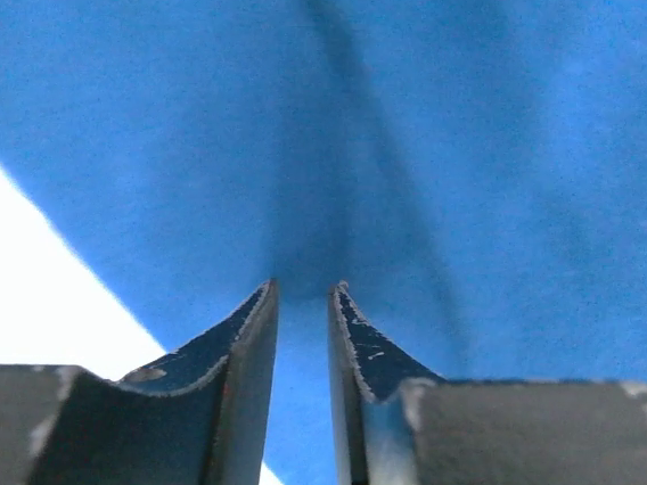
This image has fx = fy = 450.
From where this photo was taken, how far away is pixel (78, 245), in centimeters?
around 15.7 centimeters

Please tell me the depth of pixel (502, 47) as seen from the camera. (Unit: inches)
around 5.0 inches

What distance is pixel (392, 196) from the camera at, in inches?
around 5.8 inches

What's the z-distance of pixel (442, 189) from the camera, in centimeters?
around 14.7 centimeters

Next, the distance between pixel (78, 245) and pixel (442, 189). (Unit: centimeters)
around 12.9 centimeters

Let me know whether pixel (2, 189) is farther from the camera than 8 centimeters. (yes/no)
yes

